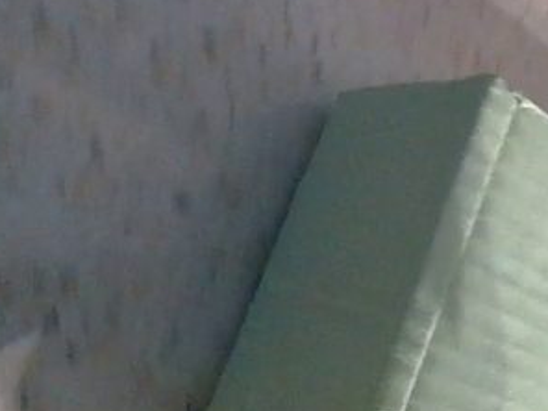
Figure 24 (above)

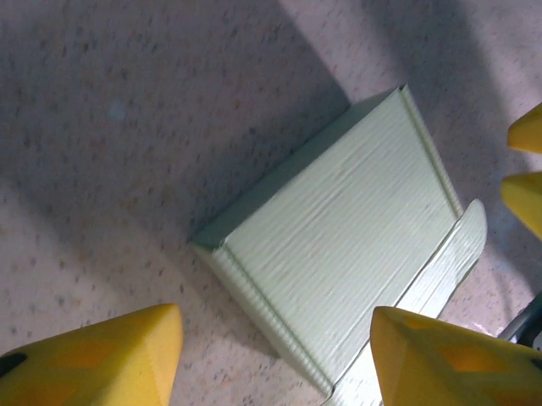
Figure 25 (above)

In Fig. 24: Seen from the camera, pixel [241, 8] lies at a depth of 4.9 in.
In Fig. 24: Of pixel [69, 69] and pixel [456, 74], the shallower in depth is pixel [69, 69].
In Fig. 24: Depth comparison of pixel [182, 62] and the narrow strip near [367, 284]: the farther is pixel [182, 62].
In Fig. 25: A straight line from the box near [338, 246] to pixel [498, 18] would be 13.0 in long.
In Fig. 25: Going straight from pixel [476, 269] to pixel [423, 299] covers 5.4 in.
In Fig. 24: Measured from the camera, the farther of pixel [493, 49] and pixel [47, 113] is pixel [493, 49].
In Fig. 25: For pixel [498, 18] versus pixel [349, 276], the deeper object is pixel [498, 18].
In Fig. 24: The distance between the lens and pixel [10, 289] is 4.4 in.
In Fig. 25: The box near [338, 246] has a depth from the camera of 6.8 in.
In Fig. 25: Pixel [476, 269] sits 12.0 in from the camera.
